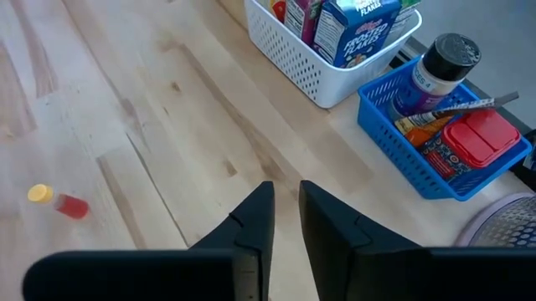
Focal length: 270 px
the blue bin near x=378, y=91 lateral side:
Right.
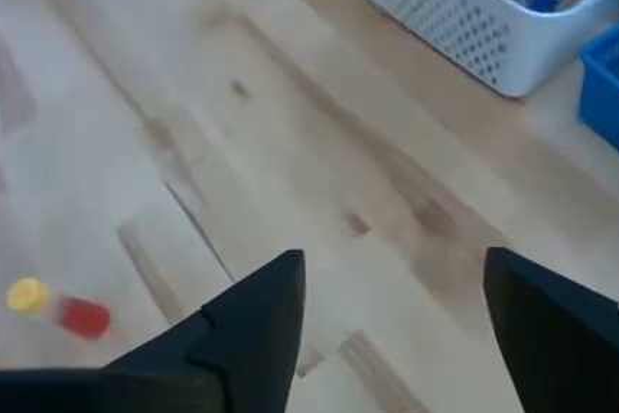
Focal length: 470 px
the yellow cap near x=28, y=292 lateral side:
Left.
